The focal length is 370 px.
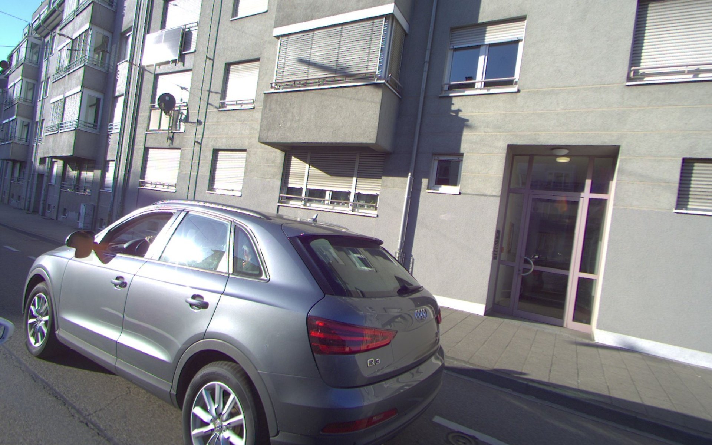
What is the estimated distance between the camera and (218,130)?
11.7m

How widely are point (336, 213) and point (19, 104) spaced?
1166 inches

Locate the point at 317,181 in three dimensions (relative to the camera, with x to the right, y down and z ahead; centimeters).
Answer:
(-107, -131, 975)

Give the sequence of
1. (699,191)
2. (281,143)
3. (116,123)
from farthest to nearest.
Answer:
(116,123), (281,143), (699,191)

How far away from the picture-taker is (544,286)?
11886 mm

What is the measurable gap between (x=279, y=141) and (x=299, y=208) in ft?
5.78

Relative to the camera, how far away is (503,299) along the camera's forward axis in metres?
9.63

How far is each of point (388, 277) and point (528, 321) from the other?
5796 mm

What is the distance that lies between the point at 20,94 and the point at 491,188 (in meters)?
33.3

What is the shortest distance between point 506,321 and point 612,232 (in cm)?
238

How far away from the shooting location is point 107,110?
16.2 meters

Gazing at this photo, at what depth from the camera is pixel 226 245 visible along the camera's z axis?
2.70 meters

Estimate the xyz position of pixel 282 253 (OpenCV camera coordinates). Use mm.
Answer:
(-431, 117, 2094)

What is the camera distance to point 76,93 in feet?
54.1

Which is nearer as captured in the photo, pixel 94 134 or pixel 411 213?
pixel 411 213

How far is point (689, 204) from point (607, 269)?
155 centimetres

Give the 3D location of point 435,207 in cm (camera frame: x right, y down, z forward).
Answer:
(169, -51, 796)

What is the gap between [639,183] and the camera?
20.3ft

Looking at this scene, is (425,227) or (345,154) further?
(345,154)

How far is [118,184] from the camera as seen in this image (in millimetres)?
14649

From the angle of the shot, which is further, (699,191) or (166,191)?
(166,191)

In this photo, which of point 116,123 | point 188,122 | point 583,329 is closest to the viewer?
point 583,329

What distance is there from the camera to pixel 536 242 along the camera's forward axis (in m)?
11.6
